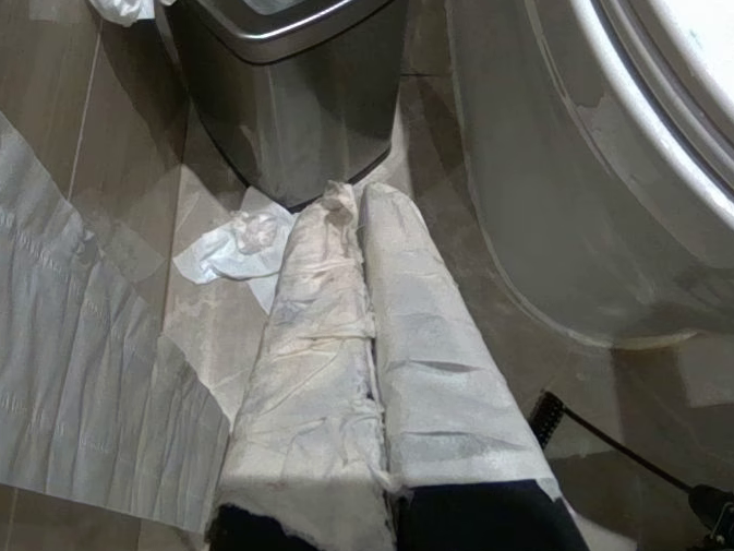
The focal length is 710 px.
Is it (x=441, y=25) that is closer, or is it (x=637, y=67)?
(x=637, y=67)

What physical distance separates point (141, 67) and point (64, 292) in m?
0.433

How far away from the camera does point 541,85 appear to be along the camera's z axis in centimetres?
44.7

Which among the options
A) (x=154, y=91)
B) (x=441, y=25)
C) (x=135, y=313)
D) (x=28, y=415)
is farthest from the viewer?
(x=441, y=25)

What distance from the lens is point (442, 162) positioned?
78.8cm

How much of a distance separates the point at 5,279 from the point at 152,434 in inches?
7.34

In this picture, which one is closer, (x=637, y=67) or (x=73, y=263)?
(x=73, y=263)

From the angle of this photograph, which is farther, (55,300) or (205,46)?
(205,46)

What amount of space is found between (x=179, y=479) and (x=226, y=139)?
36.5 cm

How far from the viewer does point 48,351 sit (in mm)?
242

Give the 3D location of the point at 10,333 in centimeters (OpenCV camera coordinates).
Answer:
(-11.3, 1.8, 21.4)

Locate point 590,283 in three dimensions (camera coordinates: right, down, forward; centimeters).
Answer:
(17.0, 0.5, 56.5)

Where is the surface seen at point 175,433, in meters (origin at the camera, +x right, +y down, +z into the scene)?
(-0.116, 0.095, 0.417)

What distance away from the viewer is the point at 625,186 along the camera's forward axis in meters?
0.377

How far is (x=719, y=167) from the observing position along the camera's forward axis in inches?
12.94

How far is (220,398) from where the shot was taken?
69.2 centimetres

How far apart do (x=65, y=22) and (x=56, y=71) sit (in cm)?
4.0

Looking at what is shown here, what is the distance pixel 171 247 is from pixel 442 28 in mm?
414

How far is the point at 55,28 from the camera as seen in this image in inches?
17.30

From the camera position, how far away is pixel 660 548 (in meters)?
0.655

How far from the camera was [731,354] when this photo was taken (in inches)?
28.41

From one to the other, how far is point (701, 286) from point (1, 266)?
338mm

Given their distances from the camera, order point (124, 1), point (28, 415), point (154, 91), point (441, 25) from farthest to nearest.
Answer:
point (441, 25), point (154, 91), point (124, 1), point (28, 415)
